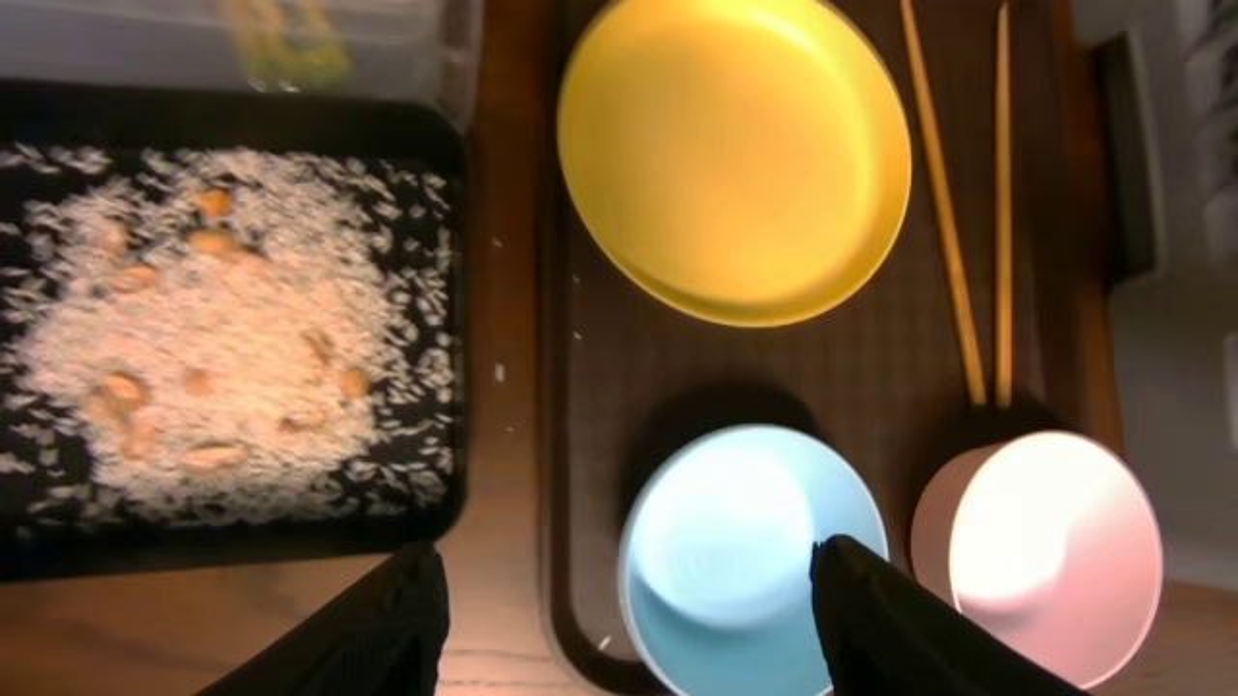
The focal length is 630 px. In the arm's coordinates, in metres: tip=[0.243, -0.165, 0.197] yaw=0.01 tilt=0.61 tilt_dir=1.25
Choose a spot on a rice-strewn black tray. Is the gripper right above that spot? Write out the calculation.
Rice-strewn black tray: at (70, 124)
Going straight down, the gripper lands at: (523, 470)
Error right in the image ≈ -0.189 m
Error up in the image ≈ 0.143 m
Image right, in the arm's axes = (cos(yaw), sin(yaw)) = (cos(0.01), sin(0.01)) = (1.000, 0.010)
Image up, in the arm's axes = (-sin(yaw), cos(yaw)) = (-0.010, 1.000)
Move = error right * image right + error up * image up = -0.189 * (1.000, 0.010) + 0.143 * (-0.010, 1.000) = (-0.190, 0.141) m
New position = tip + move = (0.243, -0.165) + (-0.190, 0.141) = (0.053, -0.024) m
Distance to move = sqrt((-0.190)^2 + 0.141^2) = 0.237 m
Lined up (within 0.02 m)? 0.237 >= 0.02, so no
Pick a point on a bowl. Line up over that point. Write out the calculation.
Bowl: at (1033, 524)
Going straight down, the gripper lands at: (523, 470)
Error right in the image ≈ 0.270 m
Error up in the image ≈ -0.032 m
Image right, in the arm's axes = (cos(yaw), sin(yaw)) = (cos(0.01), sin(0.01)) = (1.000, 0.010)
Image up, in the arm's axes = (-sin(yaw), cos(yaw)) = (-0.010, 1.000)
Move = error right * image right + error up * image up = 0.270 * (1.000, 0.010) + (-0.032) * (-0.010, 1.000) = (0.270, -0.029) m
New position = tip + move = (0.243, -0.165) + (0.270, -0.029) = (0.513, -0.194) m
Distance to move = sqrt(0.270^2 + (-0.029)^2) = 0.272 m
Lined up before the move (within 0.02 m)? 0.272 >= 0.02, so no
